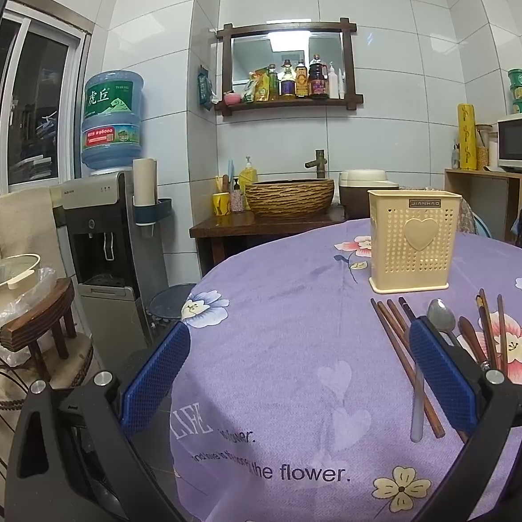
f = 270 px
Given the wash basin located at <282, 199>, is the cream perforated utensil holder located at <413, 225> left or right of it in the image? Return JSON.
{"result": "right"}

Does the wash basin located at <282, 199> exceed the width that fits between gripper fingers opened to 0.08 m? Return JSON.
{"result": true}

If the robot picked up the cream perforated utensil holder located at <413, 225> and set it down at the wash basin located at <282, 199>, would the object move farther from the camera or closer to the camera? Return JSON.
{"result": "farther"}

